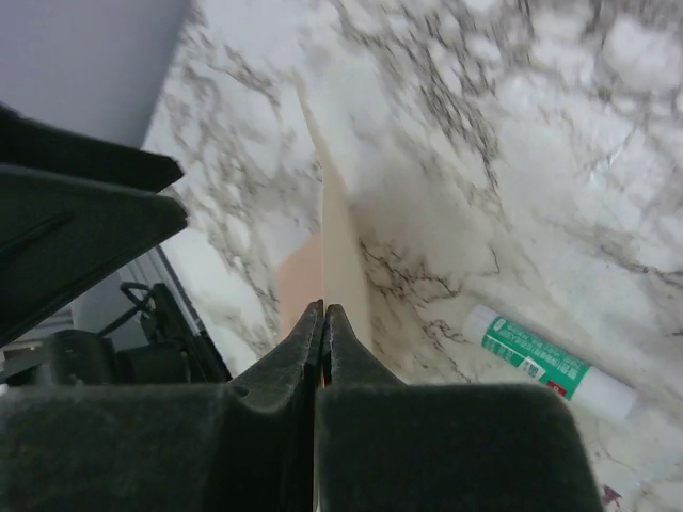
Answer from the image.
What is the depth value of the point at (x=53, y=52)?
Roughly 42.3cm from the viewpoint.
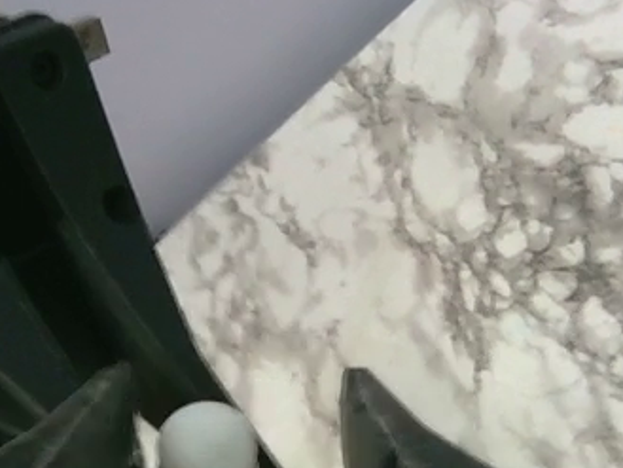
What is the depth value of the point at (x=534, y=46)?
Roughly 60.0cm from the viewpoint.
